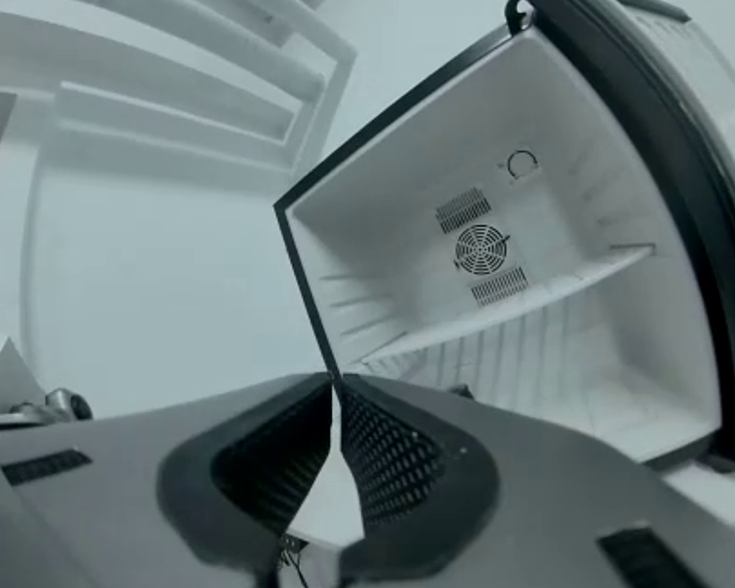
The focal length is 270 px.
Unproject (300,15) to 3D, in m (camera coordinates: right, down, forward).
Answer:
(-0.208, -0.921, 0.606)

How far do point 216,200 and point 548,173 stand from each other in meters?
0.902

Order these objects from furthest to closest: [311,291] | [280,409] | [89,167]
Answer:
1. [89,167]
2. [311,291]
3. [280,409]

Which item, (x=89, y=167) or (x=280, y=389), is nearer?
(x=280, y=389)

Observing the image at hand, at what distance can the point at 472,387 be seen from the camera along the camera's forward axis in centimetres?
46.5

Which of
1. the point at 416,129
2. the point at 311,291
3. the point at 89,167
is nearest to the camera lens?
the point at 416,129

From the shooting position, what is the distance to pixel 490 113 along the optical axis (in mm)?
289

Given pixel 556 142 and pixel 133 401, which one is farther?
pixel 133 401

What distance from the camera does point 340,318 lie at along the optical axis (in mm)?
377

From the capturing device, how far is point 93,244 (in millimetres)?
465

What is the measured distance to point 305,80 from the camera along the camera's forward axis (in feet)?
2.920

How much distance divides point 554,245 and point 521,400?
0.809 feet

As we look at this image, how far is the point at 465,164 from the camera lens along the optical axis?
1.353 ft

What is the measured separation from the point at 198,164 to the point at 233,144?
8.43 inches

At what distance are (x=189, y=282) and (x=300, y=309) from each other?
0.376 metres

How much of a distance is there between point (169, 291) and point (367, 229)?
0.533 m

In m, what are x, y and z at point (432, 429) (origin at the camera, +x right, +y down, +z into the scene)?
(0.018, 0.037, 0.073)

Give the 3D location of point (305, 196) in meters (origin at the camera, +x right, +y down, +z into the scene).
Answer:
(-0.084, -0.131, 0.348)

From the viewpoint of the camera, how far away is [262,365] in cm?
75.4

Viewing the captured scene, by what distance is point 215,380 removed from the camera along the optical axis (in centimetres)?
63.8

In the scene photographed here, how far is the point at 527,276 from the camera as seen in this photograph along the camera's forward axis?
0.403m

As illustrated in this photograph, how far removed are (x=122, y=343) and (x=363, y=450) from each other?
0.668m
